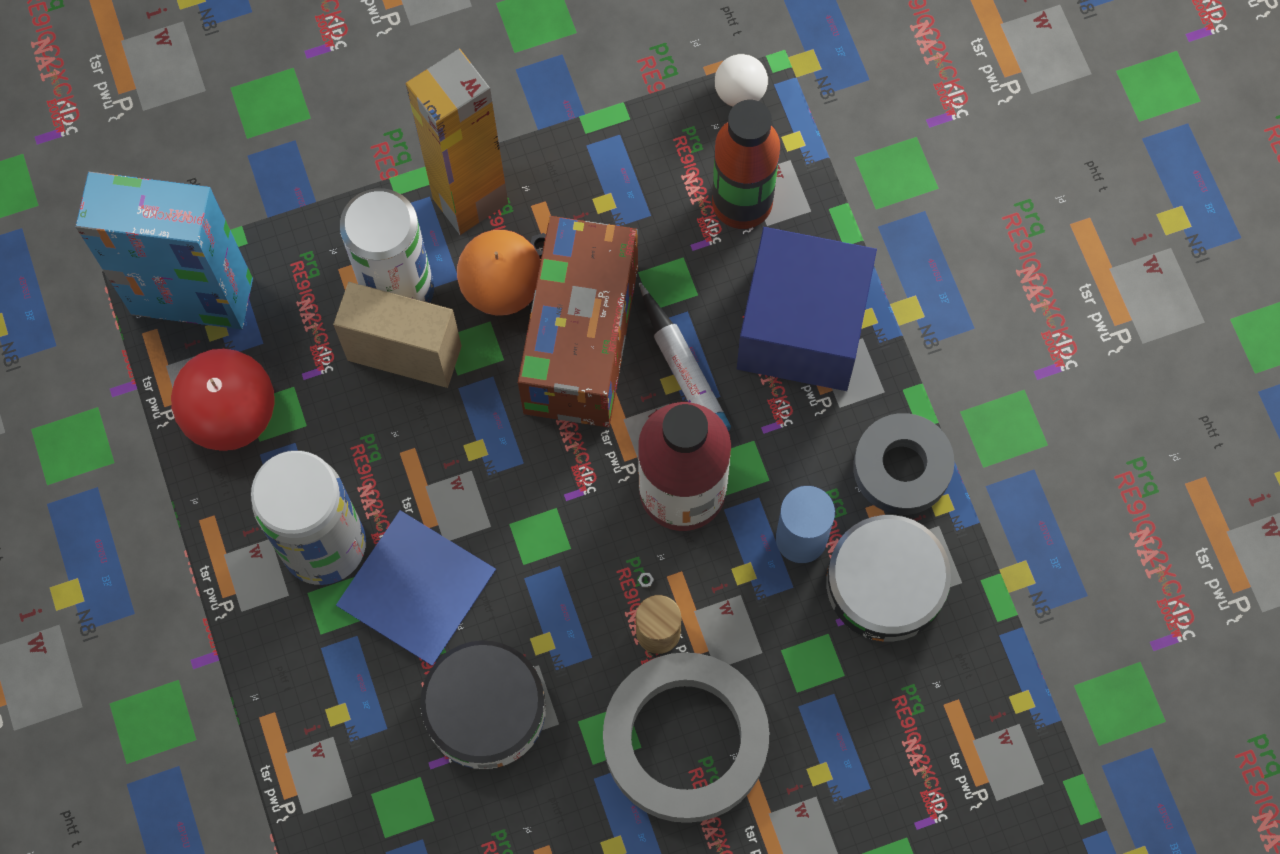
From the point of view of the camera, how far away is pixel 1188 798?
2.38m

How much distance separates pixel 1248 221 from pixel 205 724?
1.28 metres

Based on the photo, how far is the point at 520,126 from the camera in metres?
2.61

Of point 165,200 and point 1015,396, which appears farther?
point 1015,396

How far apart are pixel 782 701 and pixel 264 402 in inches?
16.59

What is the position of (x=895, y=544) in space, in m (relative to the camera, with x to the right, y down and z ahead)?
(0.178, 0.082, 1.583)

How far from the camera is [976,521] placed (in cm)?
162.4

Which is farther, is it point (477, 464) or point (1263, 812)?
point (1263, 812)

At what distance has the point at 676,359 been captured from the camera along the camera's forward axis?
164.3cm

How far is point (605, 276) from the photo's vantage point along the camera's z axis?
1602 millimetres

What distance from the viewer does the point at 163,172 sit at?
259.6cm

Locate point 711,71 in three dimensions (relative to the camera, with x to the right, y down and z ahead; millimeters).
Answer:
(83, -412, 2630)

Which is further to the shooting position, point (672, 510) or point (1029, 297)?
point (1029, 297)

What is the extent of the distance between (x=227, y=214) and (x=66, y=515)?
1.271 ft

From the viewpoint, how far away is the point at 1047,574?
2448 mm

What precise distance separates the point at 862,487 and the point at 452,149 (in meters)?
0.38

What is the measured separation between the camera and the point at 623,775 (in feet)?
5.08
